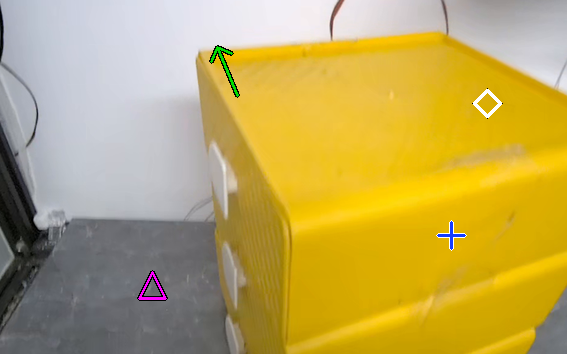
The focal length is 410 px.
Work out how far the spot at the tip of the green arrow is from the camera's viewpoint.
427 mm

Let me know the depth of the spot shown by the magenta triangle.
414 mm

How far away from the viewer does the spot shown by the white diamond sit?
241 mm

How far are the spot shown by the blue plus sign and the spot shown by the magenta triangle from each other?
320 mm

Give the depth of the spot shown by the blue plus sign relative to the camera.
186 mm

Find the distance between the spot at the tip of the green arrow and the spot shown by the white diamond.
277 mm

